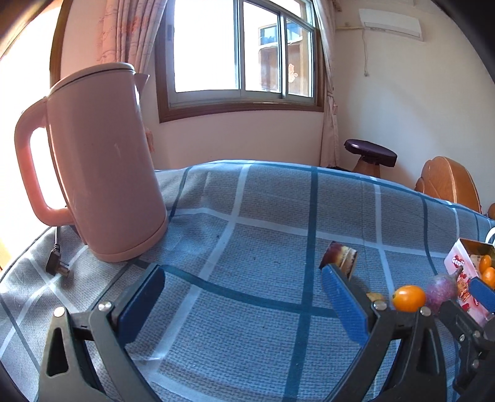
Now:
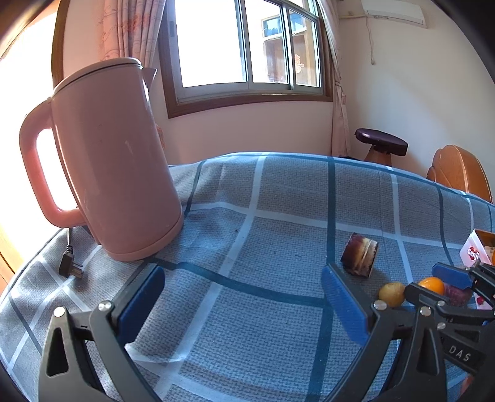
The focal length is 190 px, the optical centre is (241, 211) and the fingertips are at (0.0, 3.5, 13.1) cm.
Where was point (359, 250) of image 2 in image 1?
[338, 257]
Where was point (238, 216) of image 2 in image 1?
[221, 222]
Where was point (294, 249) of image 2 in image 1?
[273, 256]
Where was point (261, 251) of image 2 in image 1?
[241, 257]
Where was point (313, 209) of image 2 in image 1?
[294, 217]
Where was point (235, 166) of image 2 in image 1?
[219, 173]
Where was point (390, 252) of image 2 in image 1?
[371, 260]
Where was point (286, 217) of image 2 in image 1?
[266, 224]
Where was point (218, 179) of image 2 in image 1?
[202, 186]
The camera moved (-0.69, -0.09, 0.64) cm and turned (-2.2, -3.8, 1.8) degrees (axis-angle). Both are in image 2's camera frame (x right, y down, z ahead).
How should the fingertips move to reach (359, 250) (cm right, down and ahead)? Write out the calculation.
Same point in image 1: (338, 257)
Lens distortion: too large to triangulate
Depth by eye ≈ 15.3 cm
Right of the camera ≈ 11.2 cm
Down from the camera ≈ 3.7 cm
Offset = (right, down, depth) − fingertips = (11.2, 3.7, 15.3) − (0.0, 3.5, 13.1) = (11.2, 0.2, 2.2) cm
Would the fingertips close on that exact spot? no
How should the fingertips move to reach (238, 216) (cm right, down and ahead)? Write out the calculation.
Same point in image 1: (221, 222)
Lens distortion: small
Corrected for the turn = (221, 222) rotated by (2.2, 3.8, -1.8) degrees = (234, 215)
Shift in x = 234 − 238 = -4 px, too small to triangulate
Depth by eye ≈ 24.3 cm
Right of the camera = (x − centre x) × depth ÷ focal length = (238 − 241) × 24.3 ÷ 190 = -0.4 cm
Down from the camera = (y − centre y) × depth ÷ focal length = (216 − 211) × 24.3 ÷ 190 = 0.6 cm
Offset = (right, down, depth) − fingertips = (-0.4, 0.6, 24.3) − (0.0, 3.5, 13.1) = (-0.4, -2.9, 11.2) cm
Would the fingertips close on that exact spot? no
